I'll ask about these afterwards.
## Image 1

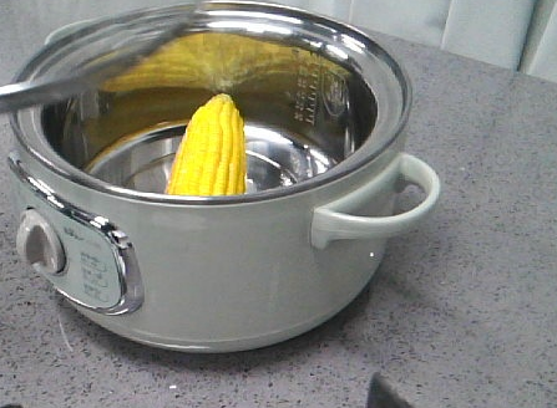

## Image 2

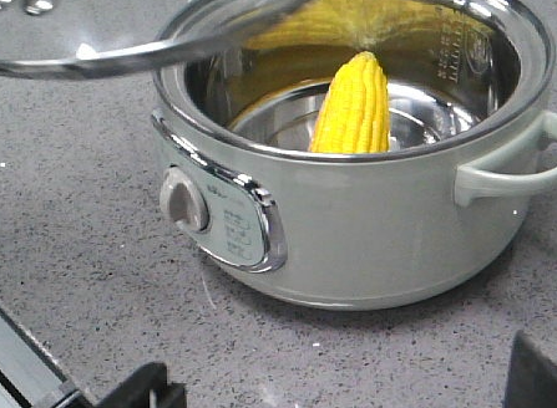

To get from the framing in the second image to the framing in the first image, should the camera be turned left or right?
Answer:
right
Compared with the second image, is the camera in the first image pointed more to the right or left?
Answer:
right
